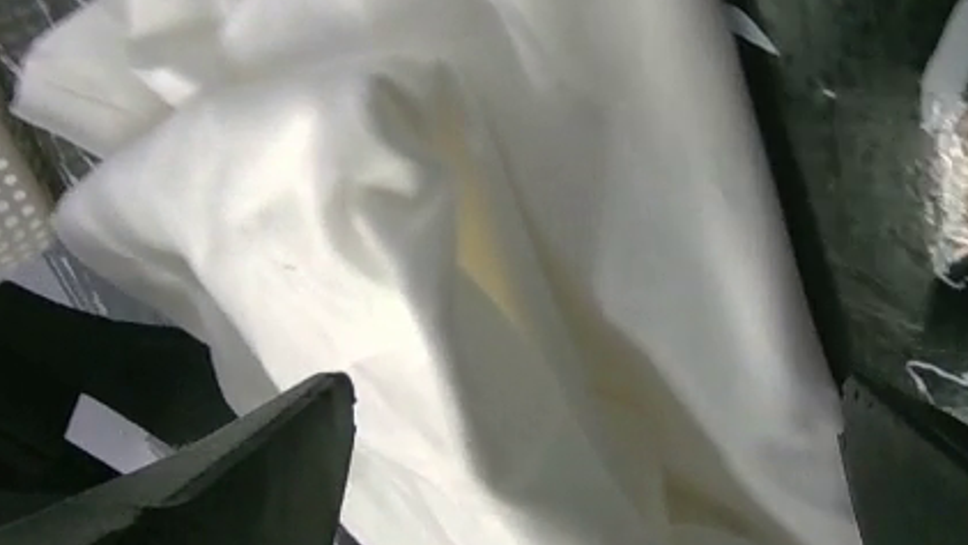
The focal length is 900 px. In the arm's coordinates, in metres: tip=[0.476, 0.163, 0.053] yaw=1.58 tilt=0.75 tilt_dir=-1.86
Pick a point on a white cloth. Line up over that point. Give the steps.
White cloth: at (396, 74)
Where the gripper would land: (709, 290)
Error right in the picture ≈ -0.050 m
Error up in the picture ≈ 0.037 m
Picture right, in the arm's axes = (cos(yaw), sin(yaw)) = (cos(1.58), sin(1.58)) = (-0.009, 1.000)
Picture up, in the arm's axes = (-sin(yaw), cos(yaw)) = (-1.000, -0.009)
Move = error right × picture right + error up × picture up = -0.050 × (-0.009, 1.000) + 0.037 × (-1.000, -0.009) = (-0.037, -0.050) m
Goal = tip + move = (0.476, 0.163) + (-0.037, -0.050) = (0.439, 0.113) m
Length of the move = √((-0.037)² + (-0.050)²) = 0.062 m
Lined up already (within 0.02 m)? 0.062 ≥ 0.02, so no
